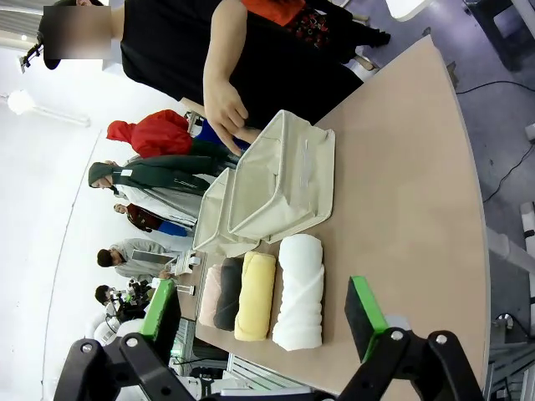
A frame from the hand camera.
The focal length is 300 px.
width of the white towel at (298, 327) less than 5 inches?

yes

Would the yellow towel at (252, 325) be too wide to fit between fingers spread 2.3 inches apart?

yes

